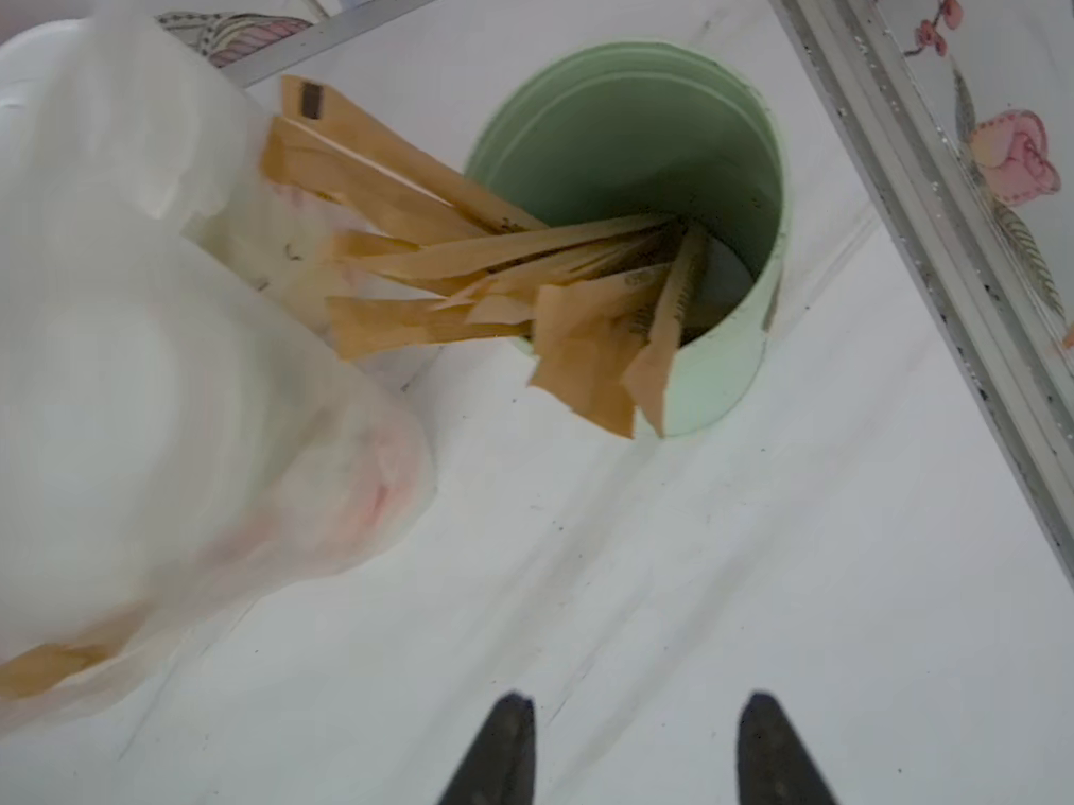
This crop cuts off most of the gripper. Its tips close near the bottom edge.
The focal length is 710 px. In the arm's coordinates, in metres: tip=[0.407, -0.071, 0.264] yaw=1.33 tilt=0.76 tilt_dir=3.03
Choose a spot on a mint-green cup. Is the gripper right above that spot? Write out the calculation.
Mint-green cup: pixel (637, 130)
Spot straight below the gripper: (698, 616)
Error right in the image ≈ -0.019 m
Error up in the image ≈ 0.173 m
Image right, in the arm's axes = (cos(yaw), sin(yaw)) = (cos(1.33), sin(1.33)) = (0.238, 0.971)
Image up, in the arm's axes = (-sin(yaw), cos(yaw)) = (-0.971, 0.238)
Move = error right · image right + error up · image up = -0.019 · (0.238, 0.971) + 0.173 · (-0.971, 0.238) = (-0.173, 0.023) m
New position = tip + move = (0.407, -0.071) + (-0.173, 0.023) = (0.234, -0.048) m
Distance to move = √((-0.173)² + 0.023²) = 0.175 m
Lined up (within 0.02 m)? 0.175 ≥ 0.02, so no
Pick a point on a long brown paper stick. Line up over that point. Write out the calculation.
Long brown paper stick: pixel (318, 108)
Spot straight below the gripper: (698, 616)
Error right in the image ≈ -0.089 m
Error up in the image ≈ 0.124 m
Image right, in the arm's axes = (cos(yaw), sin(yaw)) = (cos(1.33), sin(1.33)) = (0.238, 0.971)
Image up, in the arm's axes = (-sin(yaw), cos(yaw)) = (-0.971, 0.238)
Move = error right · image right + error up · image up = -0.089 · (0.238, 0.971) + 0.124 · (-0.971, 0.238) = (-0.142, -0.057) m
New position = tip + move = (0.407, -0.071) + (-0.142, -0.057) = (0.265, -0.128) m
Distance to move = √((-0.142)² + (-0.057)²) = 0.153 m
Lined up before the move (within 0.02 m)? 0.153 ≥ 0.02, so no
